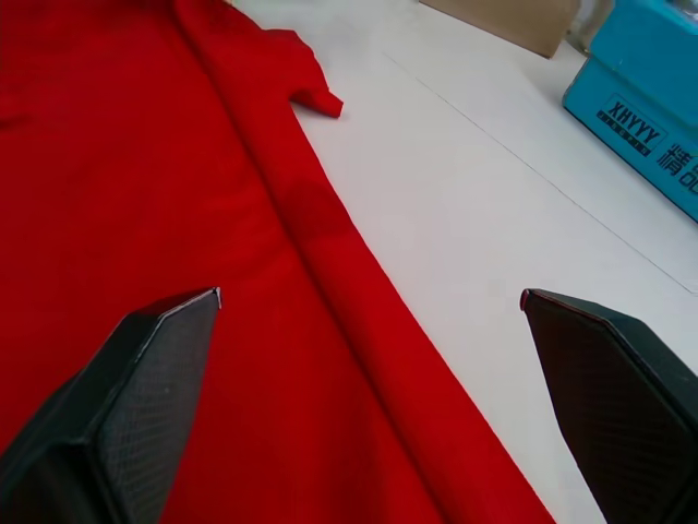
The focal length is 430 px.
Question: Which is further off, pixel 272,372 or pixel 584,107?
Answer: I think pixel 584,107.

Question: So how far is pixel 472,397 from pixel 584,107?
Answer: Somewhere around 30.5 cm.

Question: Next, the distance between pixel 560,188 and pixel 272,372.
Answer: The distance is about 25.1 cm.

